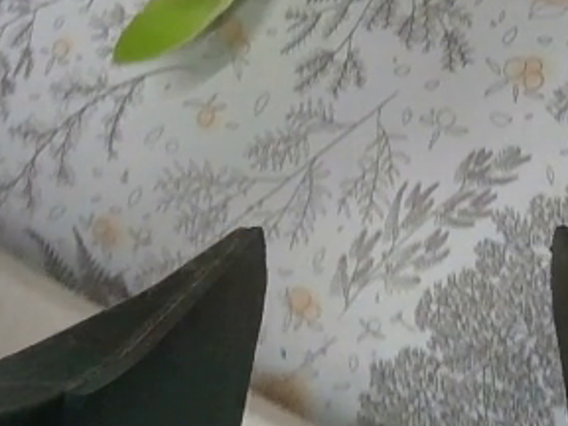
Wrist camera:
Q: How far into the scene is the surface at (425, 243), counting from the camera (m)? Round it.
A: ~0.34m
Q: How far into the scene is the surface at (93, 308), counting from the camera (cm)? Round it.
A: ~34cm
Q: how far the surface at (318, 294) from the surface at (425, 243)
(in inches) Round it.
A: ~2in
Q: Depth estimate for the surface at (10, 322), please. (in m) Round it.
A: ~0.34m
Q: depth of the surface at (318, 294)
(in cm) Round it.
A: ~36cm
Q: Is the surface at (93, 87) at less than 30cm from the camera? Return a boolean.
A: false
